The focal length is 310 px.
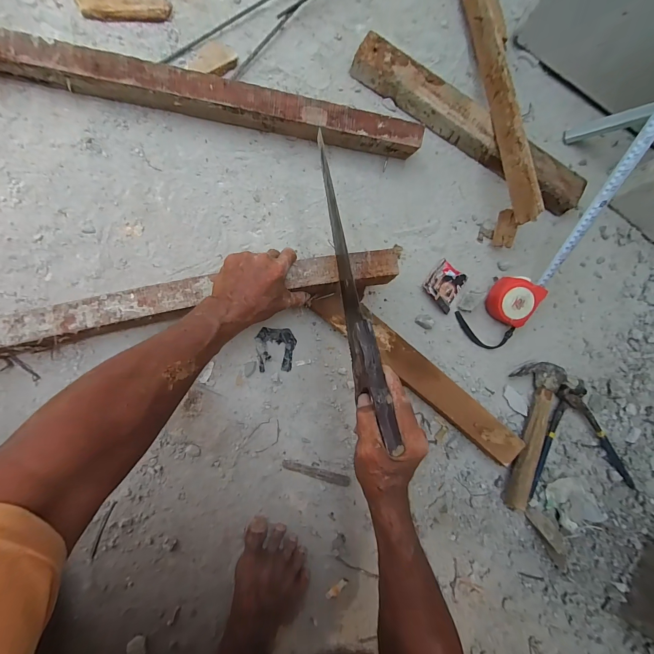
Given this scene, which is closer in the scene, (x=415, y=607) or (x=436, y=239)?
(x=415, y=607)

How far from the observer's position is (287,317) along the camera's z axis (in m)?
0.50

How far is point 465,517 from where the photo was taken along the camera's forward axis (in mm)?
513

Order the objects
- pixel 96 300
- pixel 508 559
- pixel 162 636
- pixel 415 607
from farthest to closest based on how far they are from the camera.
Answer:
1. pixel 508 559
2. pixel 162 636
3. pixel 96 300
4. pixel 415 607

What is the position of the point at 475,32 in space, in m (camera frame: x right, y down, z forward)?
(0.281, -0.558, 0.582)

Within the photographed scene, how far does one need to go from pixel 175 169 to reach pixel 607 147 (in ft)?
2.82

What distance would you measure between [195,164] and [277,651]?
751 millimetres

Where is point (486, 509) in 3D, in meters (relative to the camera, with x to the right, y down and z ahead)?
(0.271, 0.311, 0.522)

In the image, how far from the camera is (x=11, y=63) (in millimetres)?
436

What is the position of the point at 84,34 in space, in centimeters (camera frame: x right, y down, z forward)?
(-39.8, -48.0, 50.3)

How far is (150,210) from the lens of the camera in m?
0.48

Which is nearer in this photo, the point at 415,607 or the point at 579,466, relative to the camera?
the point at 415,607

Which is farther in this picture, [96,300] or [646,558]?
[646,558]

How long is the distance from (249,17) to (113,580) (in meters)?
0.92

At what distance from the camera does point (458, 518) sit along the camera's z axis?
0.51 meters

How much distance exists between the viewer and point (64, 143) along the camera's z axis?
476 mm

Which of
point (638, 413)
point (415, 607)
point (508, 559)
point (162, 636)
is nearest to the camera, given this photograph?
point (415, 607)

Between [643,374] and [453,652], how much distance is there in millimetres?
622

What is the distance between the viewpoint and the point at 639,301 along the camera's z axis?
622 millimetres

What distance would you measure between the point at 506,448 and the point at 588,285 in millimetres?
373

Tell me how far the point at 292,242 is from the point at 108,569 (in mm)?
544

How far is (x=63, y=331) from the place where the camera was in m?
0.38

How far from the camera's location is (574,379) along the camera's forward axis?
1.785 feet
